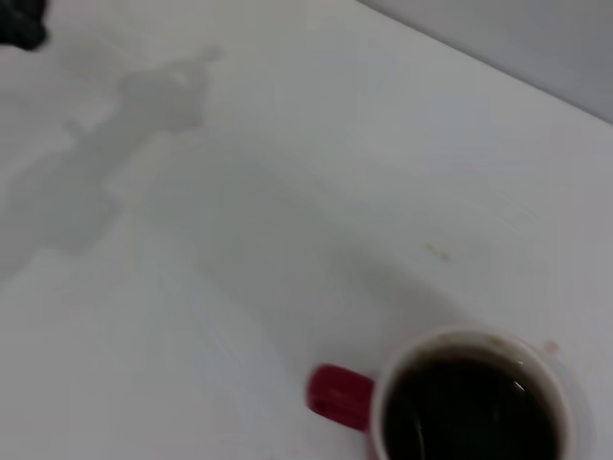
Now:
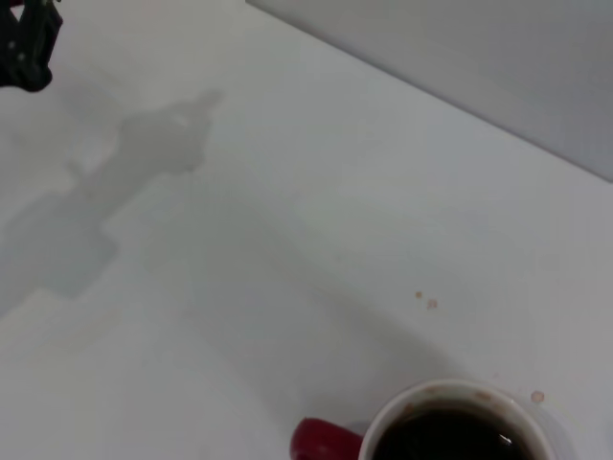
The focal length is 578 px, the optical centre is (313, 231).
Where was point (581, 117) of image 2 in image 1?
[595, 61]
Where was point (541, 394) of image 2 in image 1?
[555, 344]
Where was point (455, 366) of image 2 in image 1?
[466, 317]
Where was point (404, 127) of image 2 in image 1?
[411, 79]
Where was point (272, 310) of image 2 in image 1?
[279, 265]
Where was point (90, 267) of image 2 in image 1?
[93, 227]
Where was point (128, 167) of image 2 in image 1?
[129, 126]
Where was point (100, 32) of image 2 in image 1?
out of view
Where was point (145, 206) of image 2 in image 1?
[147, 165]
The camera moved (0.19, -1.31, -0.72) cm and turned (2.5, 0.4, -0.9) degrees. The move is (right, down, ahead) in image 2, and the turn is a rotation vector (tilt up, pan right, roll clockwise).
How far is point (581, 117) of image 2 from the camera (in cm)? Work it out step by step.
Same point in image 1: (595, 61)
Lens distortion: small
With the camera's turn undone = (595, 61) rotated by (-2.5, -0.4, 0.9) degrees = (589, 93)
Disparity in y = 93 - 117 = -24 px
Pixels from centre = 93 - 231 = -138 px
Depth = (focal length · move down - pixels from centre · move ahead) / disparity = (578 · (-1.31) - (-138) · (-0.72)) / (-24) = (-757.18 - 99.36) / (-24) = -856.54 / (-24) = 35.7 cm
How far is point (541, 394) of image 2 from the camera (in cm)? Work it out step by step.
Same point in image 1: (555, 344)
Lens distortion: small
With the camera's turn undone = (555, 344) rotated by (-2.5, -0.4, 0.9) degrees = (551, 374)
Disparity in y = 374 - 394 = -20 px
Pixels from centre = 374 - 231 = 143 px
Depth = (focal length · move down - pixels from centre · move ahead) / disparity = (578 · (-1.31) - 143 · (-0.72)) / (-20) = (-757.18 - (-102.96)) / (-20) = -654.22 / (-20) = 32.7 cm
